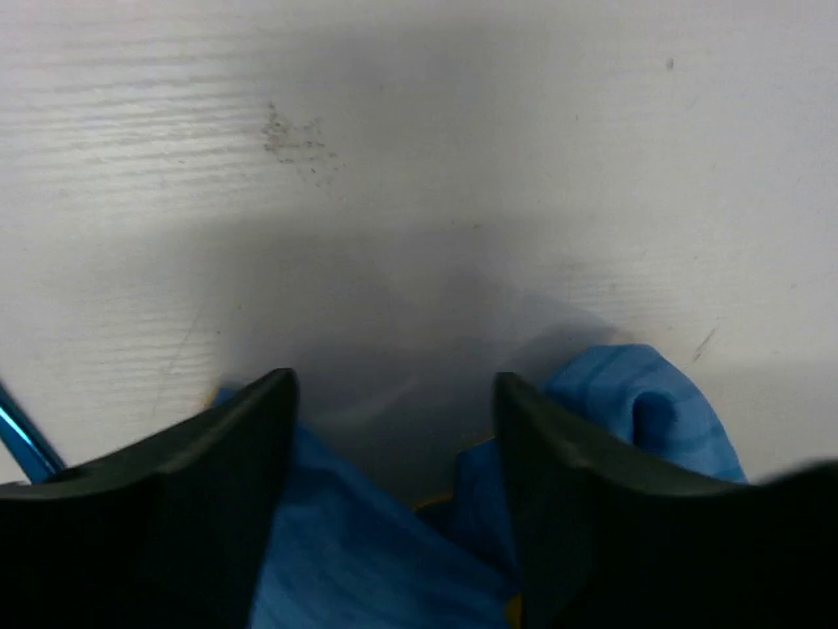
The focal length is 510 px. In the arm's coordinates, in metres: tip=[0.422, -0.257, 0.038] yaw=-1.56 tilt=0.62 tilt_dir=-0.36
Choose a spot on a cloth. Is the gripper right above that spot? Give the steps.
Cloth: at (354, 560)
Spot straight below the gripper: (388, 368)
Gap right in the picture ≈ -0.016 m
Gap up in the picture ≈ -0.043 m
Picture right, in the arm's axes = (cos(yaw), sin(yaw)) = (cos(-1.56), sin(-1.56)) = (0.011, -1.000)
Picture up, in the arm's axes = (-sin(yaw), cos(yaw)) = (1.000, 0.011)
Move = gap right × picture right + gap up × picture up = -0.016 × (0.011, -1.000) + (-0.043) × (1.000, 0.011) = (-0.043, 0.016) m
New position = tip + move = (0.422, -0.257) + (-0.043, 0.016) = (0.379, -0.241) m
Length of the move = √((-0.043)² + 0.016²) = 0.046 m
Lined up (within 0.02 m)? 0.046 ≥ 0.02, so no
